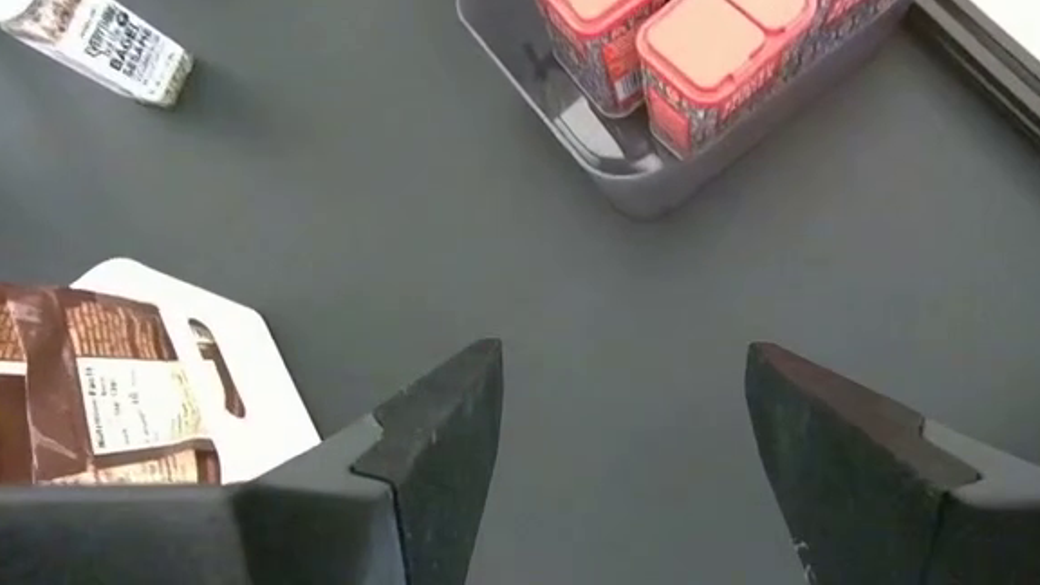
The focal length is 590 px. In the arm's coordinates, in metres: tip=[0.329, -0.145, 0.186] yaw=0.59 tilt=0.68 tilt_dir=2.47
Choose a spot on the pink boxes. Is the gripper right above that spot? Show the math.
Pink boxes: pixel (690, 17)
Spot straight below the gripper: (688, 408)
Error right in the picture ~ 0.014 m
Error up in the picture ~ 0.151 m
Picture right, in the arm's axes = (cos(yaw), sin(yaw)) = (cos(0.59), sin(0.59)) = (0.831, 0.556)
Picture up, in the arm's axes = (-sin(yaw), cos(yaw)) = (-0.556, 0.831)
Move = error right * picture right + error up * picture up = 0.014 * (0.831, 0.556) + 0.151 * (-0.556, 0.831) = (-0.072, 0.133) m
Target = tip + move = (0.329, -0.145) + (-0.072, 0.133) = (0.257, -0.012) m
Length of the move = sqrt((-0.072)**2 + 0.133**2) = 0.151 m
Lined up (within 0.02 m)? 0.151 >= 0.02, so no
